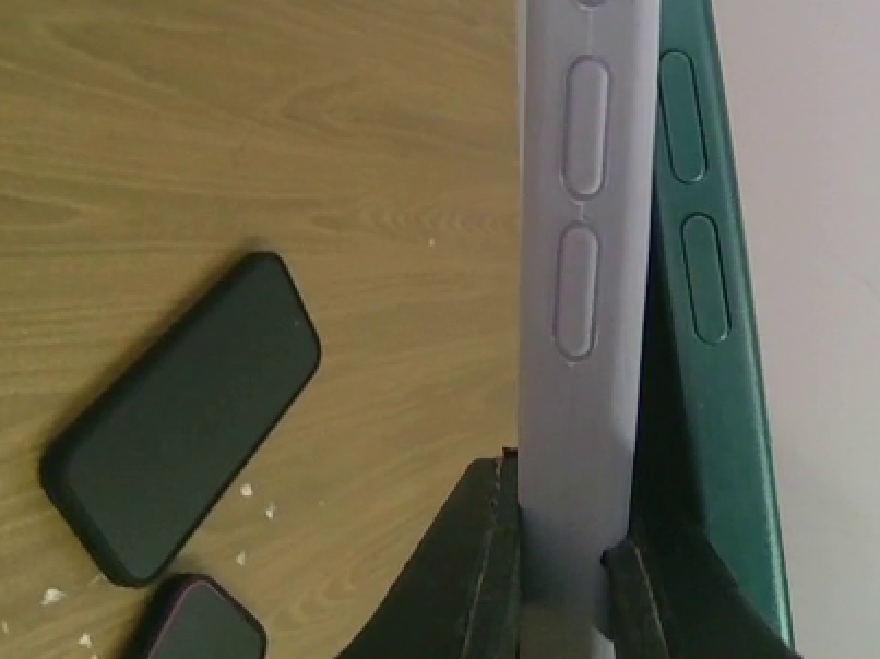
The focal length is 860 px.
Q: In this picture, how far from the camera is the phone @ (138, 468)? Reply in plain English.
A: About 13.5 in from the camera.
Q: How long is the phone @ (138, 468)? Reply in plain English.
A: I'd put the phone @ (138, 468) at 5.8 in.
